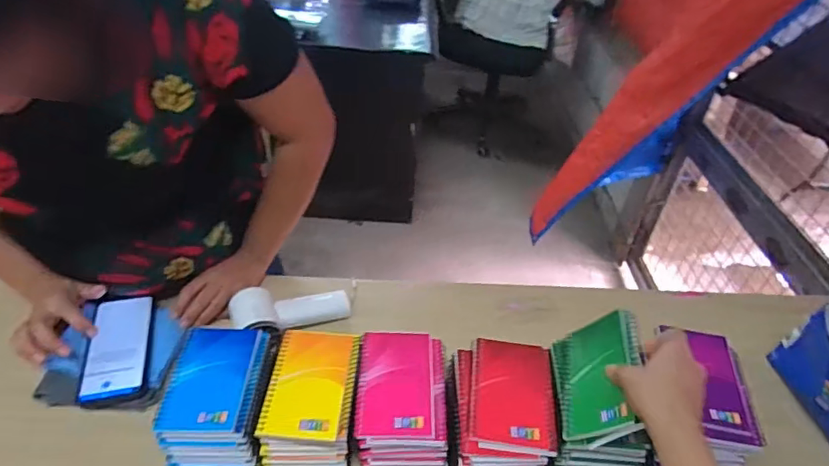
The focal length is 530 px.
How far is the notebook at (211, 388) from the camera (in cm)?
60.7
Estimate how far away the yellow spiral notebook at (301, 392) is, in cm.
60.0
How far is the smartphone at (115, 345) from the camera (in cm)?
69.4
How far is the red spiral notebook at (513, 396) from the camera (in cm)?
61.0
